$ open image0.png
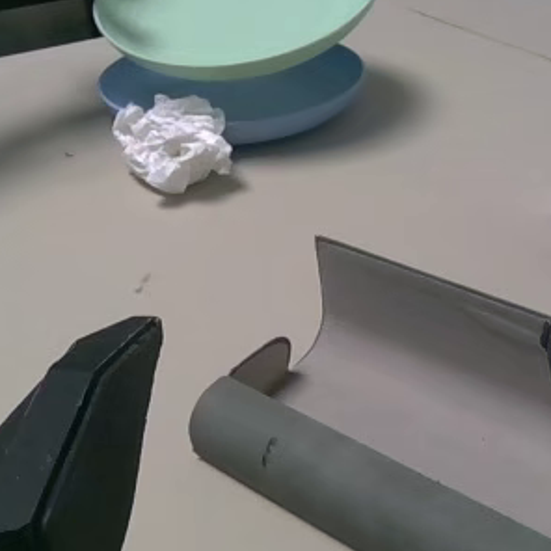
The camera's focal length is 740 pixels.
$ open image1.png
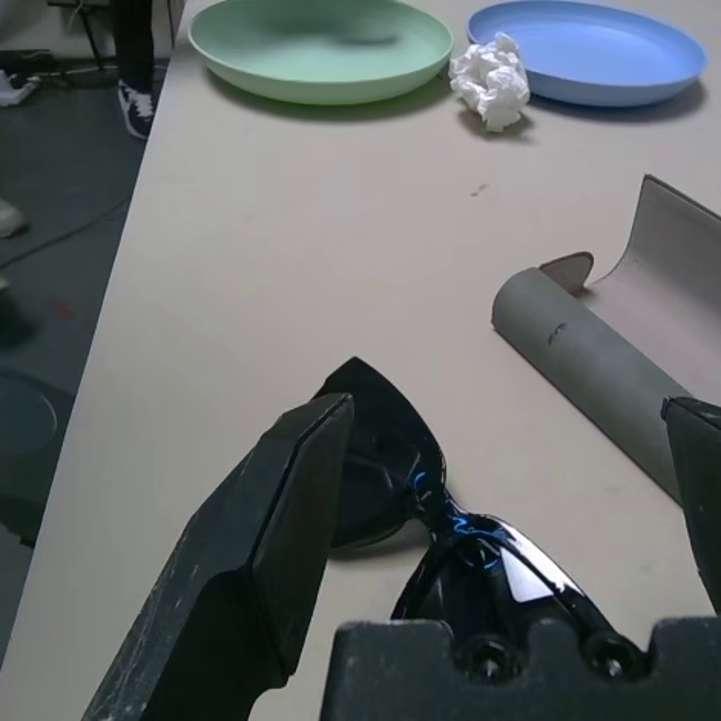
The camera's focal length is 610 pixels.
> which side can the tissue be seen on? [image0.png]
left
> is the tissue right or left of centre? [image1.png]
right
